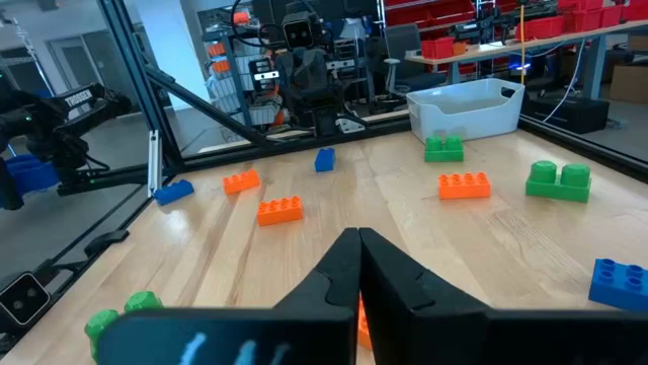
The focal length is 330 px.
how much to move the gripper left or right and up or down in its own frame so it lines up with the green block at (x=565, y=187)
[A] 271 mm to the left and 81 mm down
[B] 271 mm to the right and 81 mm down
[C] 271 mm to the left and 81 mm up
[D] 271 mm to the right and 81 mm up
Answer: B
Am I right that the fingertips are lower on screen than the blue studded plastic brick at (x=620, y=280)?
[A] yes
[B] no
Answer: B
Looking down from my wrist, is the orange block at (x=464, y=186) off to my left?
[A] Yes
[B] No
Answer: B
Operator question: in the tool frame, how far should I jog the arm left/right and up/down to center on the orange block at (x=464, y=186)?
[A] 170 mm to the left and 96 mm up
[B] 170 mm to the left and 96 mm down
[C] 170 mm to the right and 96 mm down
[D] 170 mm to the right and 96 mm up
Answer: C
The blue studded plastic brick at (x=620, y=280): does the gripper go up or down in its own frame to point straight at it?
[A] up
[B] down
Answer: B
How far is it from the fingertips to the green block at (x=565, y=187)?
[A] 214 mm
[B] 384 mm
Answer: B
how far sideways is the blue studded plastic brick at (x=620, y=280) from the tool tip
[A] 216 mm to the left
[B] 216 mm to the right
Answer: B
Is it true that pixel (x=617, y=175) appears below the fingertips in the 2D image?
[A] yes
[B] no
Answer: B
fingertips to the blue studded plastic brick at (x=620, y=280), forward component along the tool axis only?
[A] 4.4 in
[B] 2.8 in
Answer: A
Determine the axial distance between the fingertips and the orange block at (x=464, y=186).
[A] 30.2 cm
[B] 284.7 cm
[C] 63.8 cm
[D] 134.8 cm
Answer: A
